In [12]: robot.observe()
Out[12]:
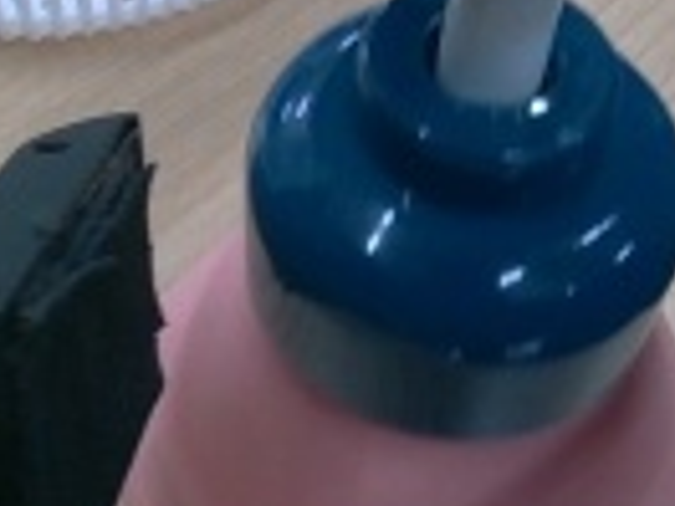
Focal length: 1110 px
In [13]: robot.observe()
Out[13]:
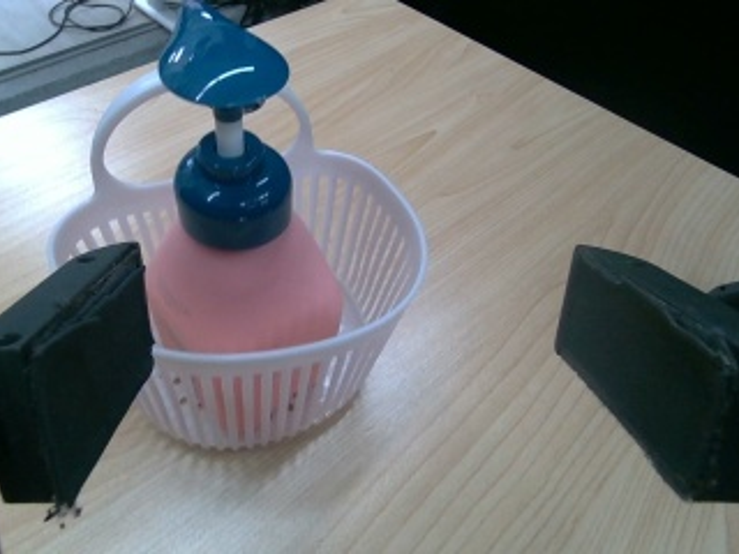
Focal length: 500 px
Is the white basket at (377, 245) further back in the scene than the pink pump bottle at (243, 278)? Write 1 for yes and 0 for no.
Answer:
1
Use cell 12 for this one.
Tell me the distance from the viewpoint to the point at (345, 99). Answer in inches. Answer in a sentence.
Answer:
The estimated depth of the point at (345, 99) from the camera is 3.3 in.
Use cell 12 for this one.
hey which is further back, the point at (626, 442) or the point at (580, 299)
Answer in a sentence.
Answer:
Of the point at (626, 442) and the point at (580, 299), the one with the larger depth is the point at (626, 442).
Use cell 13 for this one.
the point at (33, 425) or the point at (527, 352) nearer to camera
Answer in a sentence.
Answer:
Of the point at (33, 425) and the point at (527, 352), the camera is closer to the point at (33, 425).
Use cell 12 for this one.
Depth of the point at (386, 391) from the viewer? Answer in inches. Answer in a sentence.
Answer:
The z-distance from the camera to the point at (386, 391) is 3.8 in.
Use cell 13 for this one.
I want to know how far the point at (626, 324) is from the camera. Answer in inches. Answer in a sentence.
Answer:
The camera is separated from the point at (626, 324) by 3.4 in.
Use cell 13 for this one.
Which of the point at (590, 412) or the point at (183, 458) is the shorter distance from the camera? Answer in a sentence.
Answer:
When the point at (590, 412) and the point at (183, 458) are compared by distance to the camera, the closer is the point at (183, 458).
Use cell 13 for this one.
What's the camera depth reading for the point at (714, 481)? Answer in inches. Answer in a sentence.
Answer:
The distance between the lens and the point at (714, 481) is 2.9 in.
